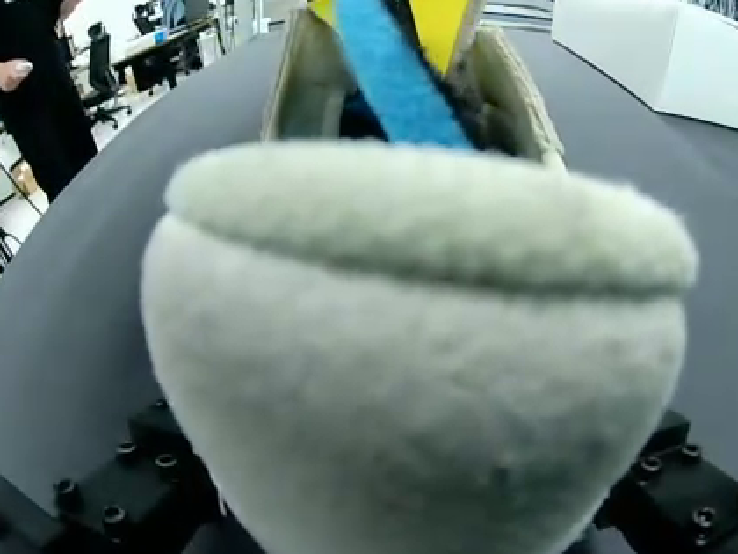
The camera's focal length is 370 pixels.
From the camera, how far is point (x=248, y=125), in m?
0.319 m
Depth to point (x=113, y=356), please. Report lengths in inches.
6.1 in
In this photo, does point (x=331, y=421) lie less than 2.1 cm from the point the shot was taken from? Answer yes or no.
no
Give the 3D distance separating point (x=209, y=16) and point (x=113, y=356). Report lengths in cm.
238.6 cm
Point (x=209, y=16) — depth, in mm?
1691 mm
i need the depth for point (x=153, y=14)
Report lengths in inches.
115.3 in
